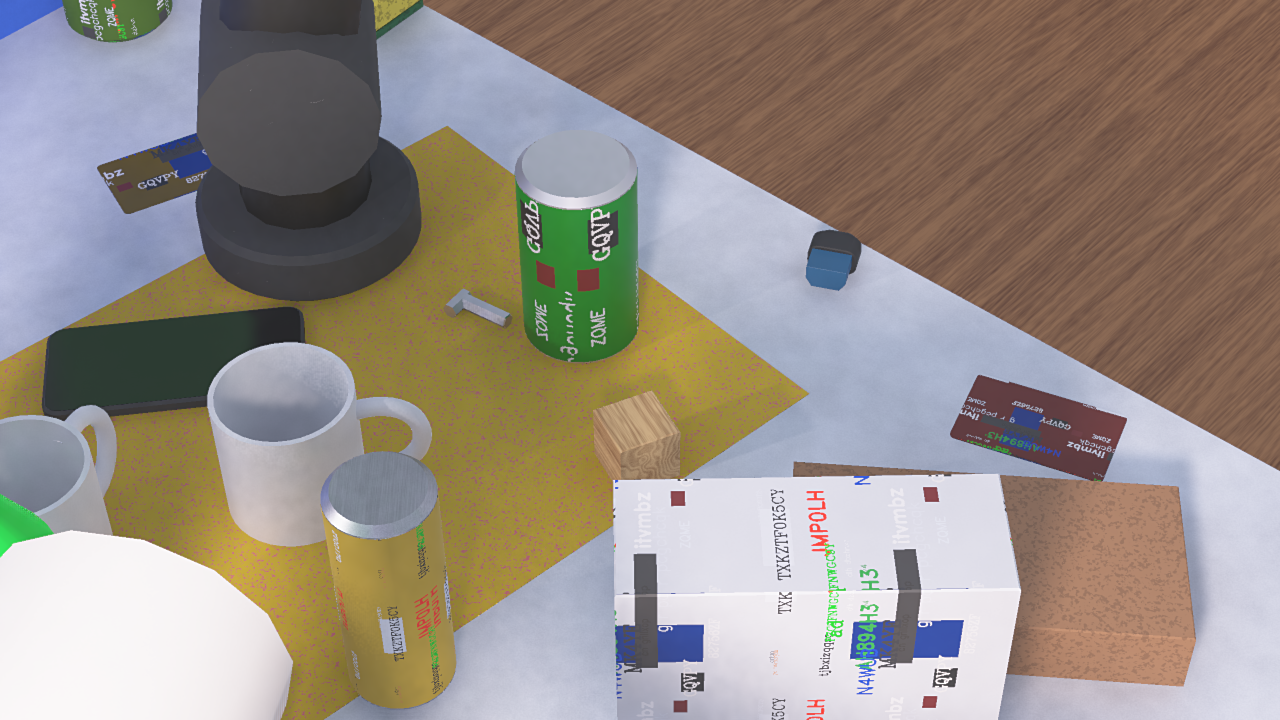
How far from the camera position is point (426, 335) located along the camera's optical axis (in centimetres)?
123.3

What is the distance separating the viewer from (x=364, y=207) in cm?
126.2

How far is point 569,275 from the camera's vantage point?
1164 millimetres

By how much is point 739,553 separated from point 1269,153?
1662 mm

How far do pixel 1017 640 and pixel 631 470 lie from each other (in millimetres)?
224

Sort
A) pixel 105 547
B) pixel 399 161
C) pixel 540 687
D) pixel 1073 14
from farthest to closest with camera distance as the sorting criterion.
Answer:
1. pixel 1073 14
2. pixel 399 161
3. pixel 540 687
4. pixel 105 547

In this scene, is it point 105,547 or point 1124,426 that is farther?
point 1124,426

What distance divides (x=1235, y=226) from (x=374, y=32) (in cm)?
130.1

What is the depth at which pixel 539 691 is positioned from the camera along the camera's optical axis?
1.051 meters

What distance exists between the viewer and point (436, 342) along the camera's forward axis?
122.9 centimetres

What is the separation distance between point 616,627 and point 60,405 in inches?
18.06

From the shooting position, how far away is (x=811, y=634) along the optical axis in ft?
2.823

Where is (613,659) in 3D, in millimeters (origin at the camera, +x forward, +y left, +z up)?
(1065, 13, -149)

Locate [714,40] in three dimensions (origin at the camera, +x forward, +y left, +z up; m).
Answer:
(2.515, -0.087, 0.375)

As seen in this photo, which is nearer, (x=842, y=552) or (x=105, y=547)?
(x=105, y=547)

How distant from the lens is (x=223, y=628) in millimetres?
569

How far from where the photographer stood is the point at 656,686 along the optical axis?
883mm

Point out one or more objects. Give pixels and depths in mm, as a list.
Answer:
- mug (287,410): 1150 mm
- card (1039,427): 1177 mm
